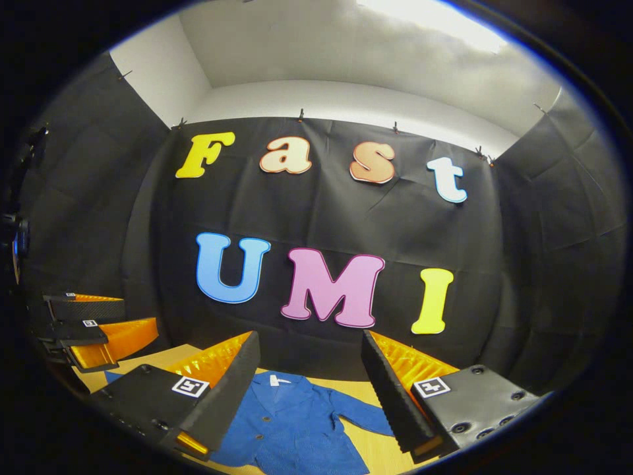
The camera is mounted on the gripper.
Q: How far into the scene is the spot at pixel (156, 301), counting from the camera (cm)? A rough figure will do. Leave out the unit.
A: 75
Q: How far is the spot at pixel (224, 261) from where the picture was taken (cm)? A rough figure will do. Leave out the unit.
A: 79
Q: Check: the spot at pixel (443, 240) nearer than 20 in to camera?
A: no
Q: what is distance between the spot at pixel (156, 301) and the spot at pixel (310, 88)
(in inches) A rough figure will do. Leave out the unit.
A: 69
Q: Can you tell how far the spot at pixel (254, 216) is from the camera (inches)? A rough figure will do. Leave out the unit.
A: 33
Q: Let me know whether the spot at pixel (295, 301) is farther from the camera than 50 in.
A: no
